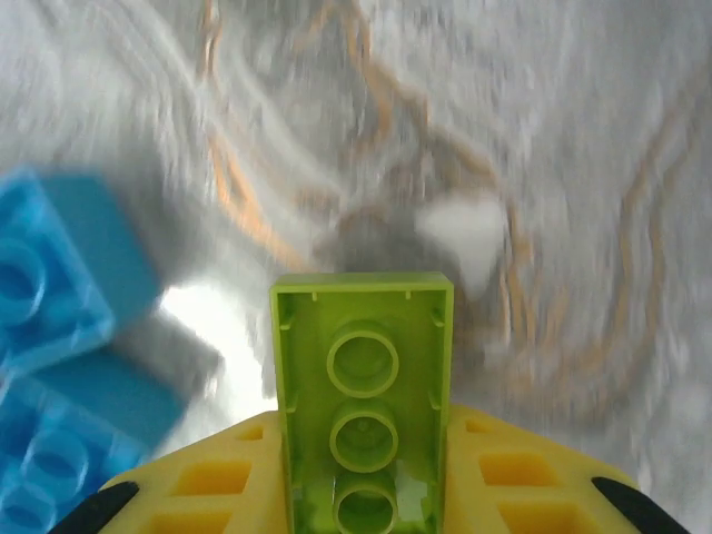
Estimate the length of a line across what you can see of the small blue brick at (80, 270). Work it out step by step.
Physical size ≈ 3.5 cm
Opposite edges: (80, 174), (80, 352)
Size in the image = 352 - 174 = 178 px
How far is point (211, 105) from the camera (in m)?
0.09
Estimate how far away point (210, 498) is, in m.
0.06
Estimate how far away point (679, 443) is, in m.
0.10
